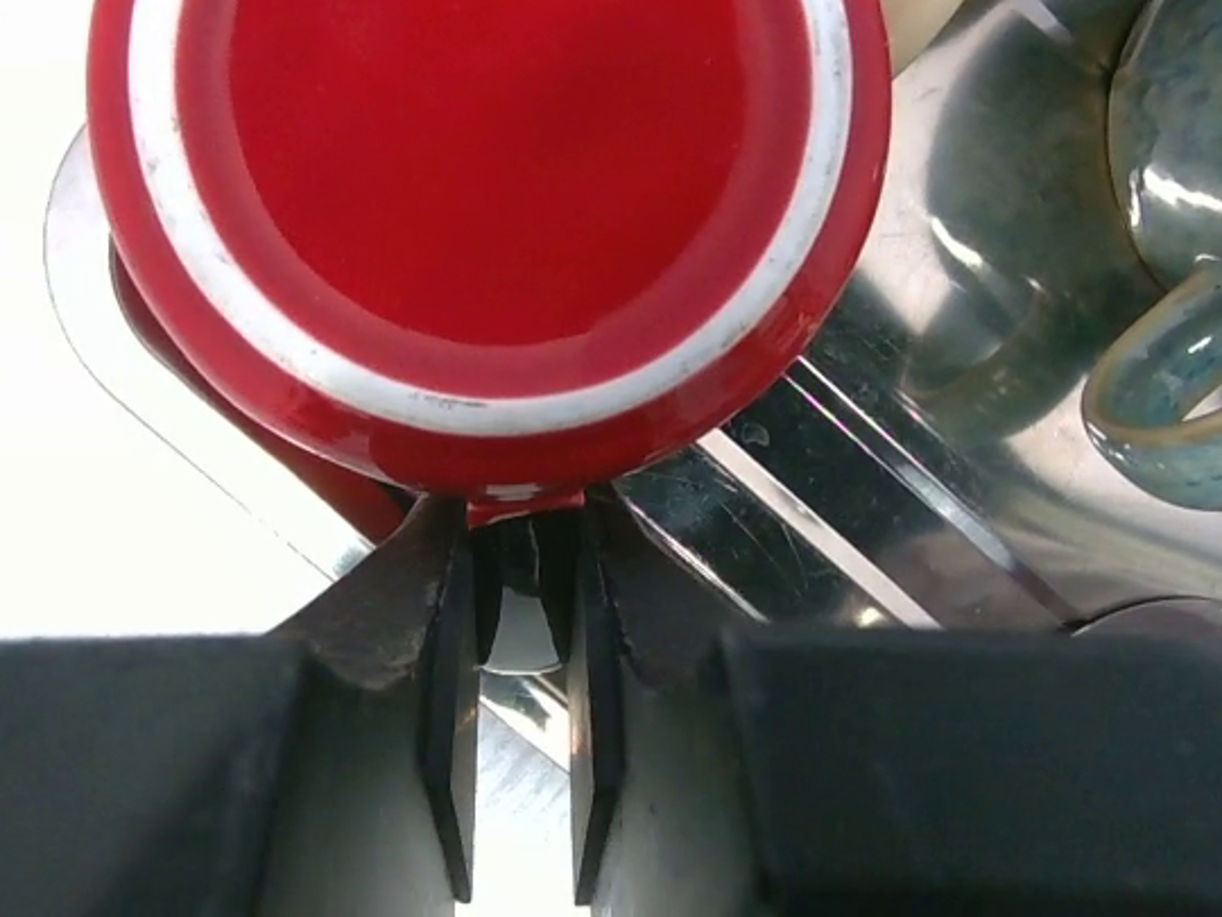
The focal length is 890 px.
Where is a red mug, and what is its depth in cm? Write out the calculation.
Pixel: (487, 130)
Endpoints: (98, 173), (881, 173)
Apparent span = 881 − 98 = 783 px
Actual span ≈ 8.6 cm
Depth = focal length × actual span / apparent span = 890 × 8.6 / 783 = 9.8 cm
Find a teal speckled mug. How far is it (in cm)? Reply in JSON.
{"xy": [1191, 107], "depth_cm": 13.9}
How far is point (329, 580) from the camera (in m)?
0.172
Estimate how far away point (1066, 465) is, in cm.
18.1
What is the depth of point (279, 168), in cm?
9.9
